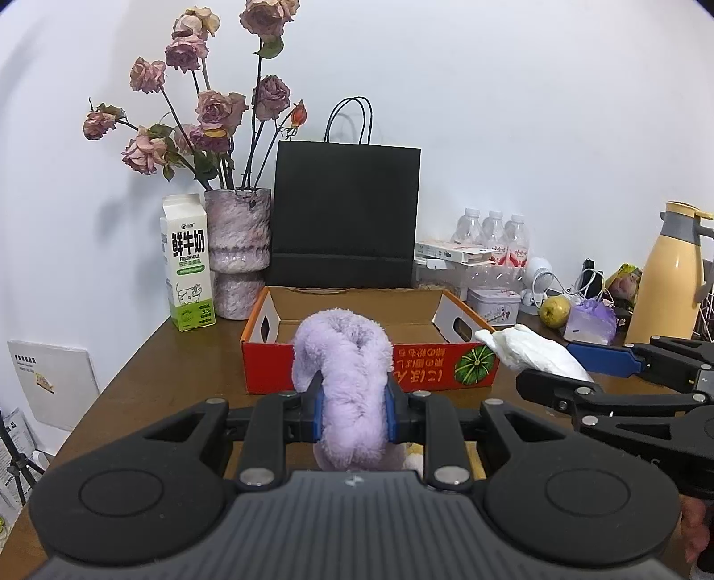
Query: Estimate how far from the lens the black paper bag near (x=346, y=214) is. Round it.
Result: 57 cm
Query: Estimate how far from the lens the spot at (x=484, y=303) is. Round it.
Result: 62 cm
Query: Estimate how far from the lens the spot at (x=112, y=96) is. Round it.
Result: 51 cm
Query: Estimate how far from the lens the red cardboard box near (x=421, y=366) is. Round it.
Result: 39 cm
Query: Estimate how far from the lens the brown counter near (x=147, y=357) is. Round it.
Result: 44 cm
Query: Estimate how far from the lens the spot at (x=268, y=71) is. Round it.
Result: 56 cm
